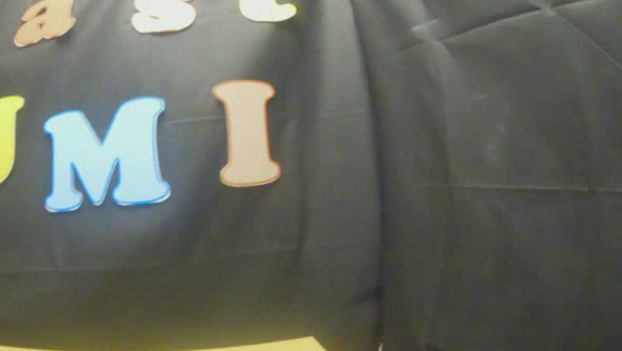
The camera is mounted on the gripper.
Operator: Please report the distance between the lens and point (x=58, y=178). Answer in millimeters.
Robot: Maybe 815 millimeters.
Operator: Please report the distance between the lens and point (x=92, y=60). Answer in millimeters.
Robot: Maybe 937 millimeters.
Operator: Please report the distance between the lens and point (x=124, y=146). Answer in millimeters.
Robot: Maybe 880 millimeters.
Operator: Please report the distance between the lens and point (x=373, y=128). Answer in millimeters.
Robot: Maybe 974 millimeters.
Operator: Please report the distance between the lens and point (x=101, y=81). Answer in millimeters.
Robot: Maybe 922 millimeters.
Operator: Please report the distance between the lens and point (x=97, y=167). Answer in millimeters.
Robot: Maybe 849 millimeters.
